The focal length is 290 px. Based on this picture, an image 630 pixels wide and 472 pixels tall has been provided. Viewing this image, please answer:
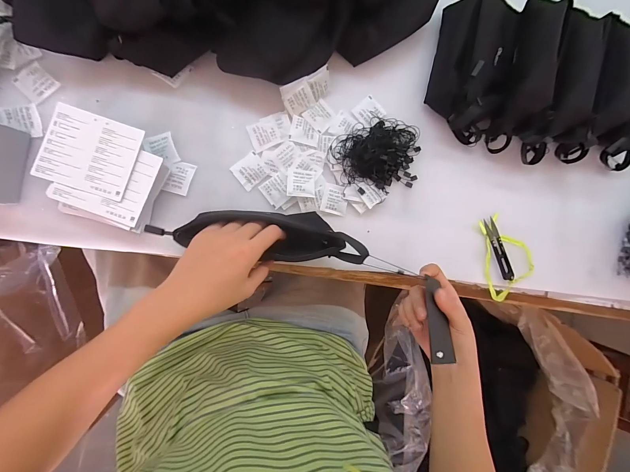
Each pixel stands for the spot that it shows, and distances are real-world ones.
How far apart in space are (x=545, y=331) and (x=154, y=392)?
0.800 m

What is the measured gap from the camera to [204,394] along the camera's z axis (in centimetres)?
33.6

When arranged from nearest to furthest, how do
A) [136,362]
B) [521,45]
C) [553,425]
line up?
1. [136,362]
2. [521,45]
3. [553,425]

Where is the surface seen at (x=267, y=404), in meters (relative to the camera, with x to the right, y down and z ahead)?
(-0.052, 0.182, 0.311)

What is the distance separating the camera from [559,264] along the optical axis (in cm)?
47.7

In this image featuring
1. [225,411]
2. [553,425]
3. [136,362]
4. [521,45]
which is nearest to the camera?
[136,362]

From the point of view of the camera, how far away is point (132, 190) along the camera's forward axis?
34.2 cm

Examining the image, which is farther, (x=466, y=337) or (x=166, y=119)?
(x=166, y=119)

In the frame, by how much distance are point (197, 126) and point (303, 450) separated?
39.6 cm

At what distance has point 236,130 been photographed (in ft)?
1.305

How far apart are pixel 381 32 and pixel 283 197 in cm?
27.3

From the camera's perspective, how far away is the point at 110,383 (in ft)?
0.856

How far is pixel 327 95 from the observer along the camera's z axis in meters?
0.422

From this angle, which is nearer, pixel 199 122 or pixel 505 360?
pixel 199 122

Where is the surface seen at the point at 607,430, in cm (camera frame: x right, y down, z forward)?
(70.8, 47.1, 69.5)

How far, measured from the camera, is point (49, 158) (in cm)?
33.0

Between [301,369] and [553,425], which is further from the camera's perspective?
[553,425]

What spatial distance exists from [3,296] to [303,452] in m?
0.594

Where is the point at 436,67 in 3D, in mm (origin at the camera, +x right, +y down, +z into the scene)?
(182, -254, 432)

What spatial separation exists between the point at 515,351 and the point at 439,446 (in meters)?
0.707

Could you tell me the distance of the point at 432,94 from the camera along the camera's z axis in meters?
0.433

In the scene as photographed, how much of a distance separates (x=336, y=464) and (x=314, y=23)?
47.6 cm

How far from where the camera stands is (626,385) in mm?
1184
